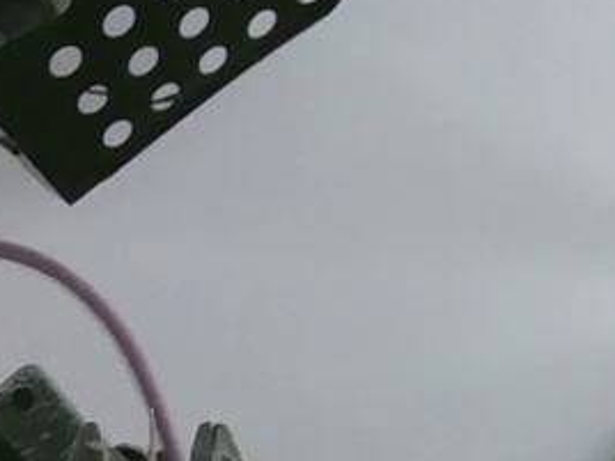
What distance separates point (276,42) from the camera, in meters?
roughly 0.745 m

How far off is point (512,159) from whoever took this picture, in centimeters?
roughly 90.2 cm

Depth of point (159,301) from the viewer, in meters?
roughly 0.824 m

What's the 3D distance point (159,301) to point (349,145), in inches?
roughly 8.1 in

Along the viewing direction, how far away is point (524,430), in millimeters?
roughly 944 mm

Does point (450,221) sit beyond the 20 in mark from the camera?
yes

